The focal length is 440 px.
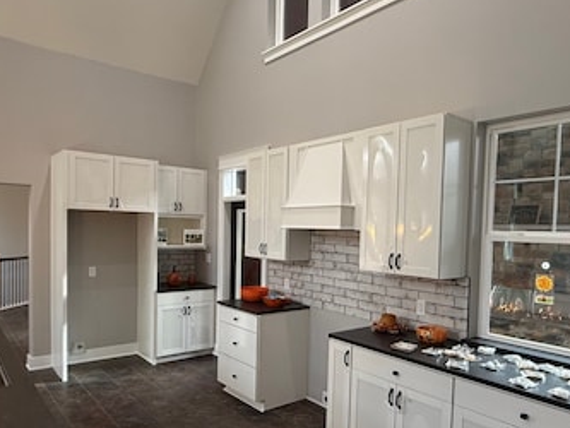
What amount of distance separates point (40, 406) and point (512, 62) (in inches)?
125

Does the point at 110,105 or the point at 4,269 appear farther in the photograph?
the point at 4,269

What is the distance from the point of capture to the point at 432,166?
9.48ft

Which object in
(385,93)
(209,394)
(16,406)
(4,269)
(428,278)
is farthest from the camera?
(4,269)

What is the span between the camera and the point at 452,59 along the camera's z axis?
316 cm

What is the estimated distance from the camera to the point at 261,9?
200 inches

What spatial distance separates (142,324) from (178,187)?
1.82 m

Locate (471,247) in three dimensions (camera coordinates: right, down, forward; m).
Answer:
(1.29, 0.25, 2.99)

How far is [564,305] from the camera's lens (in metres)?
2.63

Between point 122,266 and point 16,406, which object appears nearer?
point 16,406

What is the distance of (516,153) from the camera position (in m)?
2.92

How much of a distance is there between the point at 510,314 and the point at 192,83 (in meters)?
5.02

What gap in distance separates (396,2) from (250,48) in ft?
6.98

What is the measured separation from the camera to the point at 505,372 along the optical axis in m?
2.31

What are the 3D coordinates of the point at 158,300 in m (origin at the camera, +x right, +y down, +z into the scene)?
(-1.50, 1.05, 5.19)

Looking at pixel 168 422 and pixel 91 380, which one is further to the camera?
pixel 91 380

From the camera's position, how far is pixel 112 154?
5.46m

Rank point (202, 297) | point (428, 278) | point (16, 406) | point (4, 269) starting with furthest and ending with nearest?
point (4, 269), point (202, 297), point (428, 278), point (16, 406)

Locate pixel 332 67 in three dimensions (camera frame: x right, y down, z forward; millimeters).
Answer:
(441, -1302, 4127)

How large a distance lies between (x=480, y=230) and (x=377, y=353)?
3.63 ft

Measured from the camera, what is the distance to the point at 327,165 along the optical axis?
3691mm

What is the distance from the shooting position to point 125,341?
5671 millimetres

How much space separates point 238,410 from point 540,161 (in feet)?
10.4
